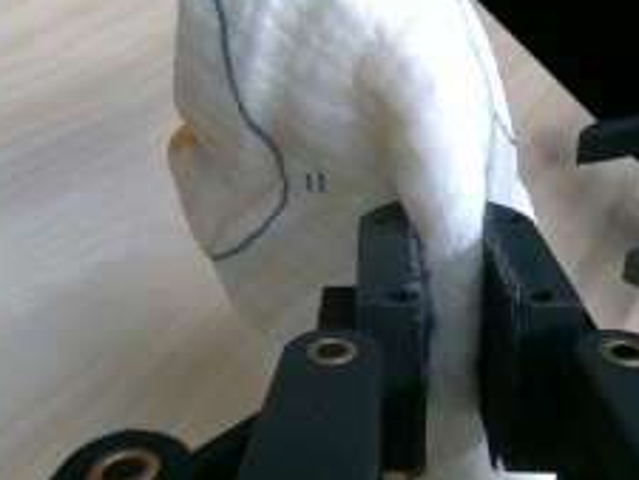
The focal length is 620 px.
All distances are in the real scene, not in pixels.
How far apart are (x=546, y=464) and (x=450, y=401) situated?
1.6 cm

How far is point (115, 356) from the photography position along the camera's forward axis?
198 millimetres

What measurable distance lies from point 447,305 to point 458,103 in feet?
0.100

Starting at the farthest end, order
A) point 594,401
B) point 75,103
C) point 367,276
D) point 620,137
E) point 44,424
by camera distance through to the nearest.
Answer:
point 620,137, point 75,103, point 44,424, point 367,276, point 594,401

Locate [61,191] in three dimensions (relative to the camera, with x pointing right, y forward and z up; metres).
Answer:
(-0.086, 0.217, 0.017)

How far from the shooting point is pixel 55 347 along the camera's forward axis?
0.192 meters

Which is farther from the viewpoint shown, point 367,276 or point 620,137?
point 620,137

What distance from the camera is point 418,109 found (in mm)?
91

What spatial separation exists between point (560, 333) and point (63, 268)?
17.1cm

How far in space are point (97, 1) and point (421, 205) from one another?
8.87 inches

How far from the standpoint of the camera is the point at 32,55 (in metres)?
0.239

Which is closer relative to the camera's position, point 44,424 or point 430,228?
point 430,228

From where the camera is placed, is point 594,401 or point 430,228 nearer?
point 594,401

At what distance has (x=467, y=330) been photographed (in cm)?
9.1

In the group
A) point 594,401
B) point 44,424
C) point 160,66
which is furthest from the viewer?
point 160,66

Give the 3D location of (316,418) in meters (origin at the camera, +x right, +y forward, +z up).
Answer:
(0.000, 0.062, -0.018)

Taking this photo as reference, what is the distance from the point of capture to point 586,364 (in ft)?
0.220

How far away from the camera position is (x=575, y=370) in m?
0.069

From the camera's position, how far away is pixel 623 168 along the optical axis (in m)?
0.387

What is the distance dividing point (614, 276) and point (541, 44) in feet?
0.799

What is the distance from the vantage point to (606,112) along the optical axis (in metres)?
0.489

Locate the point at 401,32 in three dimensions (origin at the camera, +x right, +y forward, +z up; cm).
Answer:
(1.3, 9.2, 3.2)

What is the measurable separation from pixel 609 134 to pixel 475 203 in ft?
0.876
